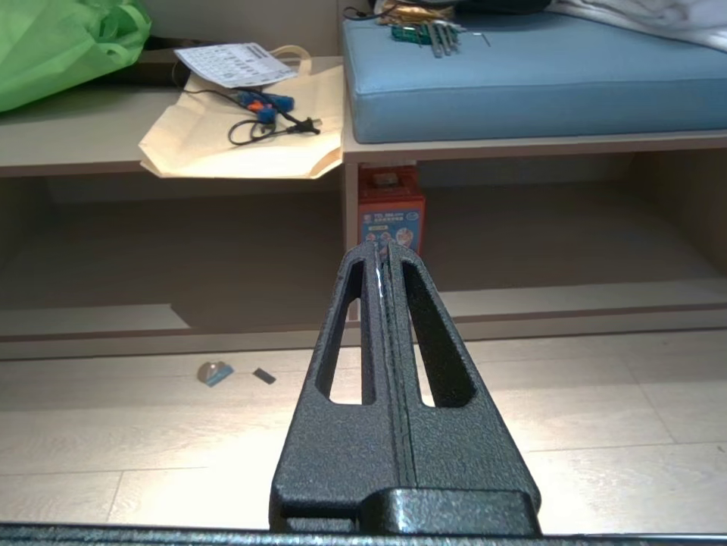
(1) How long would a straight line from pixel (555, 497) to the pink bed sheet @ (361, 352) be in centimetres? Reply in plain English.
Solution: I can't answer that: there isn't a pink bed sheet in the photo.
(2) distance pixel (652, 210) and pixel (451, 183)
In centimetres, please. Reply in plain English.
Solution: About 49.1 centimetres, straight-line.
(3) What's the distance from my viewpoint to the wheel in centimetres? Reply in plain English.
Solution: This photo doesn't show any wheel.
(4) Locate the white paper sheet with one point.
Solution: (235, 64)
